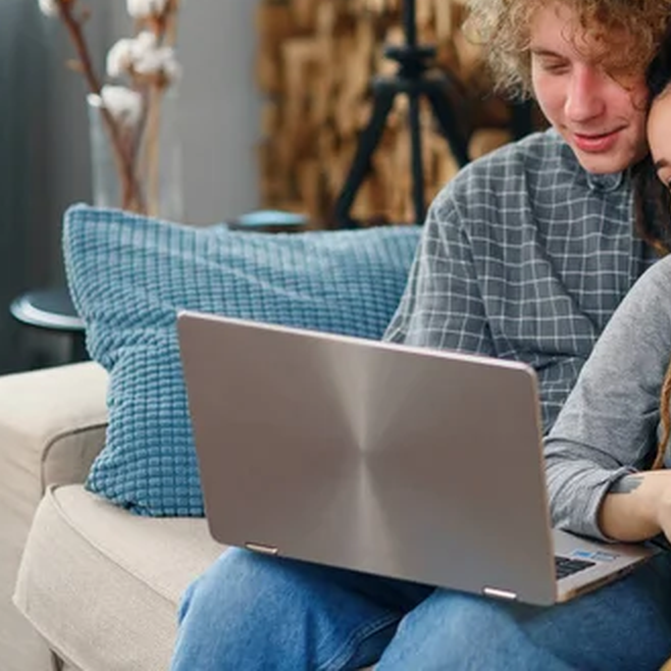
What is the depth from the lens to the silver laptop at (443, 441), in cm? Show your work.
Edge pixels: (200, 482), (651, 551)
Physical size parallel to the image plane: about 34.6 cm
Apparent size = sqrt((651 - 200)^2 + (551 - 482)^2) = 456 px
Focal length: about 1880 px
Distance = focal length * physical size / apparent size = 1880 * 34.6 / 456 = 142.6 cm
